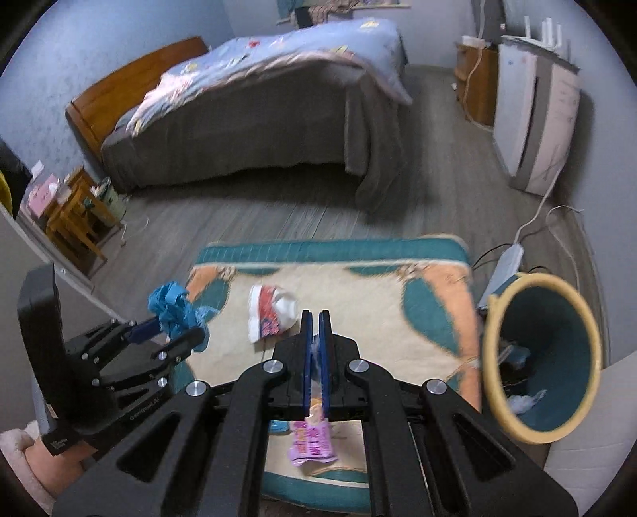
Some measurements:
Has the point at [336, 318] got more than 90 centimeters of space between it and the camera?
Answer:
No.
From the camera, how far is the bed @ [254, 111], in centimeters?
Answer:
69 centimeters.
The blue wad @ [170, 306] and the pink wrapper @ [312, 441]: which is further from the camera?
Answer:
The pink wrapper.
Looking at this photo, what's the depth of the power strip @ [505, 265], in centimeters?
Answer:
50 centimeters.
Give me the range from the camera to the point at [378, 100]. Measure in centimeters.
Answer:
57 centimeters.
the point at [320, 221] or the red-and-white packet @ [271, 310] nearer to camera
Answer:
The red-and-white packet @ [271, 310].
